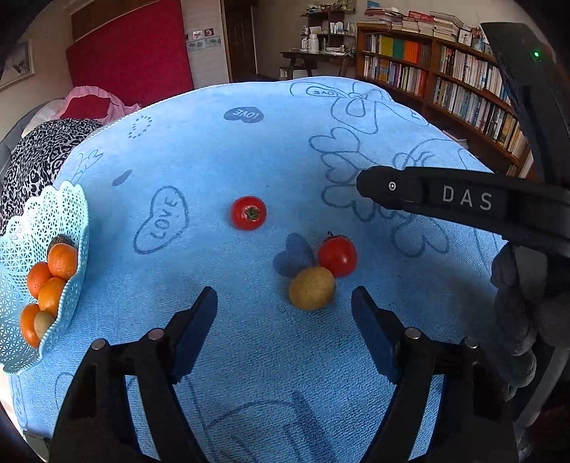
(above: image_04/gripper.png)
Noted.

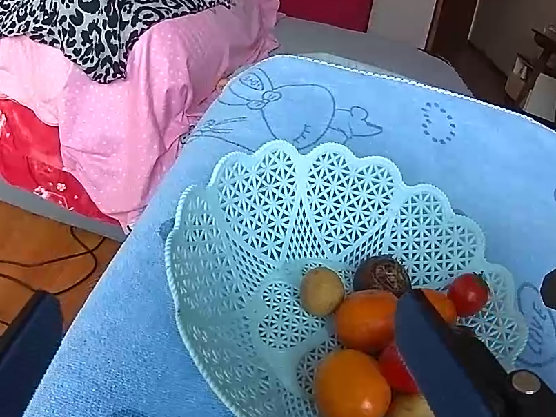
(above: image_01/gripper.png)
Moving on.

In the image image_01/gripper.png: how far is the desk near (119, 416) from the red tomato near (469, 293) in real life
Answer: 0.205 metres.
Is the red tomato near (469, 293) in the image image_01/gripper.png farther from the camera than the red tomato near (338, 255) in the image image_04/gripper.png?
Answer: Yes.
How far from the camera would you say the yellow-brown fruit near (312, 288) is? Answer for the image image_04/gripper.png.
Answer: 0.121 metres.
